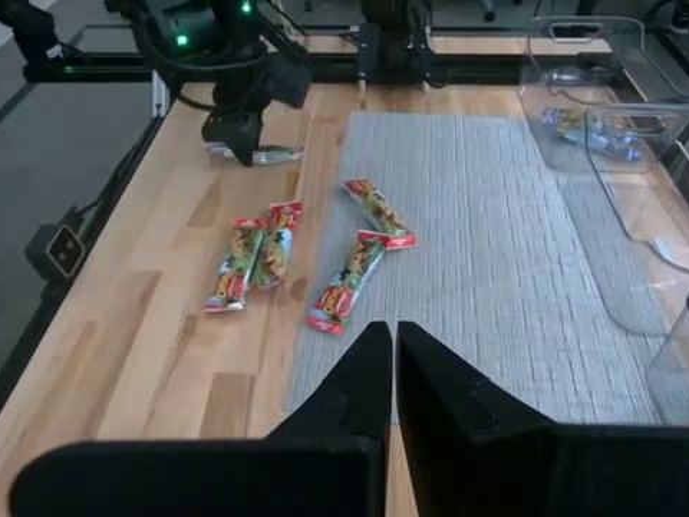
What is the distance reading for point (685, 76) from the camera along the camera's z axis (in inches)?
102.07

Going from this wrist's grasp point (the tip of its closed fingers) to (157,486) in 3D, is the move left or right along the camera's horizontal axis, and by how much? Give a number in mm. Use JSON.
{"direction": "left", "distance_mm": 25}

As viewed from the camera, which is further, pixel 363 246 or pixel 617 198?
pixel 617 198

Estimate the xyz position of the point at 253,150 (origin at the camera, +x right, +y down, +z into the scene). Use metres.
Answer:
(-0.115, -0.137, 0.588)

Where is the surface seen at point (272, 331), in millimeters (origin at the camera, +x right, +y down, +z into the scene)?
(-72, 72, 464)

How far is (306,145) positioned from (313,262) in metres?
0.224

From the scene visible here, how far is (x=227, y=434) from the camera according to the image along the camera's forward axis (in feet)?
1.300

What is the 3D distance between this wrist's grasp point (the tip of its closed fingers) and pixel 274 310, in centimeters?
38.2

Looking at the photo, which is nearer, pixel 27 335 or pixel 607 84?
pixel 27 335

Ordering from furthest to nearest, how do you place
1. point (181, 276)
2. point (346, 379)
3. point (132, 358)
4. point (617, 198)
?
point (617, 198) > point (181, 276) > point (132, 358) > point (346, 379)

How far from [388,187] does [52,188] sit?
1.863m

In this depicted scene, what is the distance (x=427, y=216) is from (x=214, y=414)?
1.080 ft

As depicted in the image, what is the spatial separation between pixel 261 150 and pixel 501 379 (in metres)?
0.419

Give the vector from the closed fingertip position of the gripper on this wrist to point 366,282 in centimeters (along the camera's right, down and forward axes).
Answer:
(1.3, 0.7, 39.4)

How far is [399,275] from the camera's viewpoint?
508 mm

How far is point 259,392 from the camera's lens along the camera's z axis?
421mm

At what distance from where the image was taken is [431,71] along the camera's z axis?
2.547 ft

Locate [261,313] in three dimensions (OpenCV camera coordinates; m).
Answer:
(-0.085, 0.057, 0.478)

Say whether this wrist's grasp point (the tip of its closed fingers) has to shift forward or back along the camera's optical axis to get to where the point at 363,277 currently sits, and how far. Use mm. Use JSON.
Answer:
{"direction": "forward", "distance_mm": 384}

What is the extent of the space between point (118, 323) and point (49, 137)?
7.146 ft

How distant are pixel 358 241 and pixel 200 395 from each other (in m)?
0.227

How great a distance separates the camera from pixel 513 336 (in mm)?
454

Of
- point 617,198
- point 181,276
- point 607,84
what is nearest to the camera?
point 181,276

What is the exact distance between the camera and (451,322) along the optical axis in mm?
467

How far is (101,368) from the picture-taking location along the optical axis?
1.444 ft

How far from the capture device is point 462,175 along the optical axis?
0.618 metres

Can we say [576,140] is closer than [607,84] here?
Yes
